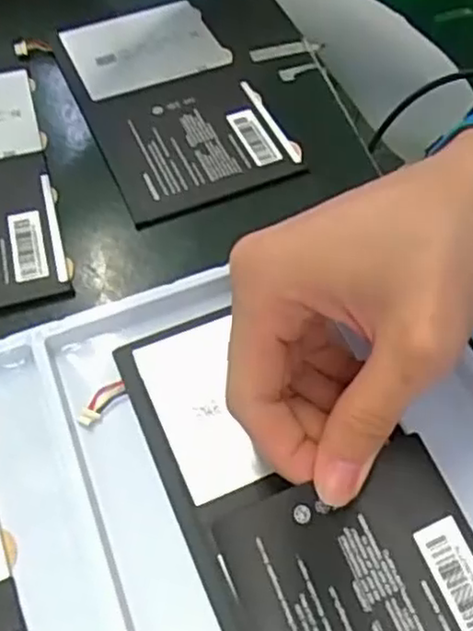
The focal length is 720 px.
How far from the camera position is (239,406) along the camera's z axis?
23.8 cm

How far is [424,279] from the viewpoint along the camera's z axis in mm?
216

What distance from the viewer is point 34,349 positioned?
29.2 cm

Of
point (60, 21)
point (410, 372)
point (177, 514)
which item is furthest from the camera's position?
point (60, 21)

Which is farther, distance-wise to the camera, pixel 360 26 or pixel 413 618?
pixel 360 26

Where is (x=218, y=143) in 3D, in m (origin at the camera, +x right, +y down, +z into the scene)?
(-0.009, -0.089, 0.370)

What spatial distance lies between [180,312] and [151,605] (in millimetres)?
118

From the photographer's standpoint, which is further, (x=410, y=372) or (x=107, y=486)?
(x=107, y=486)

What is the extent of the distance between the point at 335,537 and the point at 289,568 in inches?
0.74

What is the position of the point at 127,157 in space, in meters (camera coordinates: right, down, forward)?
(-0.055, -0.080, 0.368)

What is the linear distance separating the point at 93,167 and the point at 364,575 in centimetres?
23.7

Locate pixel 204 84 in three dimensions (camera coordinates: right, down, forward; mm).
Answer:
(-17, -128, 398)

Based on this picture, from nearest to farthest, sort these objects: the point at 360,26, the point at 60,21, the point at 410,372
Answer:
1. the point at 410,372
2. the point at 60,21
3. the point at 360,26

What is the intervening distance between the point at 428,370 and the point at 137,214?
18.3 cm

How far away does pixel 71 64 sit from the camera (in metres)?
0.419

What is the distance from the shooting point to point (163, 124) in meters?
0.380

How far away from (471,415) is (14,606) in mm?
176

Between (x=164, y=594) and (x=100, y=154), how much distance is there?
0.726 ft

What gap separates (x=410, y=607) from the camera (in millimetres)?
225

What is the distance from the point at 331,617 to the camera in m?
0.224

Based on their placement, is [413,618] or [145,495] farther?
[145,495]

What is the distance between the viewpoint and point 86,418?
11.04 inches

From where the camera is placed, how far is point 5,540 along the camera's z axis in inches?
10.12
